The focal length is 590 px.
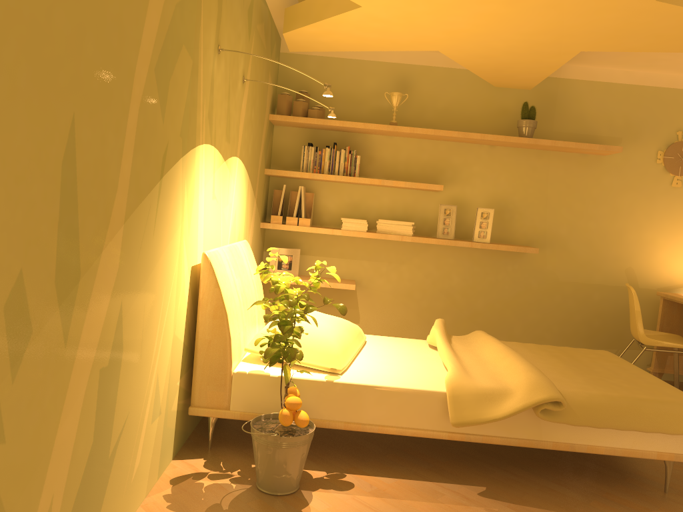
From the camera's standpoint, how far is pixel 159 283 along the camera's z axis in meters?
2.11

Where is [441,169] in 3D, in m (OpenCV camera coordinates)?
(0.79, -0.69, 4.66)

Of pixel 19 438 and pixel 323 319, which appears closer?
pixel 19 438

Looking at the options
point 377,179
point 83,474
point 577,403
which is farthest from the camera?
point 377,179

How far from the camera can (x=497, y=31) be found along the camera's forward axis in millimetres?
3173

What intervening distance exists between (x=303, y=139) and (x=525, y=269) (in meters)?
2.05

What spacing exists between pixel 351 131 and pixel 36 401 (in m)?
3.57

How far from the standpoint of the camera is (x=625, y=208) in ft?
15.3

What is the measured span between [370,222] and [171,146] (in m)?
2.73

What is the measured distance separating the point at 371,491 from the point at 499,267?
2711mm

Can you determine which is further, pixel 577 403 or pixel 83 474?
pixel 577 403

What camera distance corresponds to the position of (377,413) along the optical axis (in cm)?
258

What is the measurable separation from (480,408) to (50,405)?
67.3 inches

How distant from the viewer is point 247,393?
2.59m

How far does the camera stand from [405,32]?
3.33 meters

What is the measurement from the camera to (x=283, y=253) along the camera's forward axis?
4498 mm

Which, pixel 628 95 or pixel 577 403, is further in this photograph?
pixel 628 95

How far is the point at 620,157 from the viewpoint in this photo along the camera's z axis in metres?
4.64

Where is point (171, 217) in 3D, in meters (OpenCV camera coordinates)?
(-0.63, -0.14, 2.19)

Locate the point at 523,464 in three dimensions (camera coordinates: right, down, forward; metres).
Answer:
(0.87, 1.00, 2.82)

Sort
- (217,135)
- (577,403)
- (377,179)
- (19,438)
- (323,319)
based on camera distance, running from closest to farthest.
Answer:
1. (19,438)
2. (577,403)
3. (217,135)
4. (323,319)
5. (377,179)

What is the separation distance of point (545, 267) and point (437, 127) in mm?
1404

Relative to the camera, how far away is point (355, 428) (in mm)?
2585
